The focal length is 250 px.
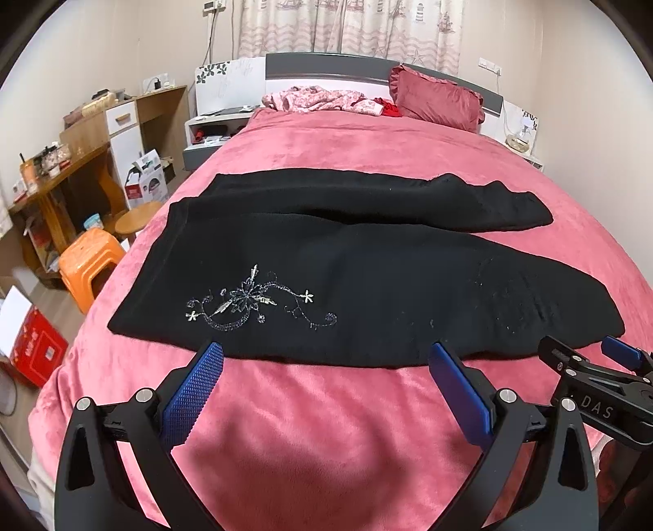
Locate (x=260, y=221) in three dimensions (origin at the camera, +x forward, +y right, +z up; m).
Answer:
(0.311, -0.085, 0.064)

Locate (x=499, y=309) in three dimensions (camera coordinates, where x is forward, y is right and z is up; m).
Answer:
(0.245, 0.204, -0.045)

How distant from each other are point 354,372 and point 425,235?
212 millimetres

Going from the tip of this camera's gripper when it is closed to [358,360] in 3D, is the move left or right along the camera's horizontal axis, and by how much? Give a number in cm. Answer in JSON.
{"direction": "right", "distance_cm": 2.8}

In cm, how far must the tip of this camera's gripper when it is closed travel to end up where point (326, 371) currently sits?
9.2

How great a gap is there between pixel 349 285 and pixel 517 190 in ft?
2.299

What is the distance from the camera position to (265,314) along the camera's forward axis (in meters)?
0.227

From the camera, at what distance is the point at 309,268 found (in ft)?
0.892

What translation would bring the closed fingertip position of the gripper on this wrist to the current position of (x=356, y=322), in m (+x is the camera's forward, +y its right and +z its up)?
(0.102, 0.028, -0.013)

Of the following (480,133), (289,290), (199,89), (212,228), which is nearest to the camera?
(289,290)

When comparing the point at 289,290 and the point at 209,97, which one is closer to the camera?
the point at 289,290

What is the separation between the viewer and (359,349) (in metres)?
0.217

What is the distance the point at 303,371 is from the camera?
205 mm

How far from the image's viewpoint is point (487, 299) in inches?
10.01

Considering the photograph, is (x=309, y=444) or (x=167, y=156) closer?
(x=309, y=444)

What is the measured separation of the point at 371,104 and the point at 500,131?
127.1 centimetres

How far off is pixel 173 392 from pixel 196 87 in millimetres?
2044

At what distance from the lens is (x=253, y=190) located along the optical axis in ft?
1.104

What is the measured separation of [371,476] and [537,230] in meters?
0.576

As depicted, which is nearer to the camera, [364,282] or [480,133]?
[364,282]

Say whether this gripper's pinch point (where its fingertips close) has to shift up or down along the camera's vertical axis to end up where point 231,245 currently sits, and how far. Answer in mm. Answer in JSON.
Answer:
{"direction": "up", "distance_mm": 66}

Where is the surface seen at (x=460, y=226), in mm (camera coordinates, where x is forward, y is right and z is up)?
(356, 212, 71)

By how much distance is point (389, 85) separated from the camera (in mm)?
1367

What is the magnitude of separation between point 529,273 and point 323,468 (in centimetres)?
36.8

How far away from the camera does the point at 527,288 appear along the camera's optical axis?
0.268m

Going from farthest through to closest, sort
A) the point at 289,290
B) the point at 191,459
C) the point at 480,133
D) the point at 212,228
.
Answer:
the point at 480,133 → the point at 212,228 → the point at 289,290 → the point at 191,459

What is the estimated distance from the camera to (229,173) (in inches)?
19.37
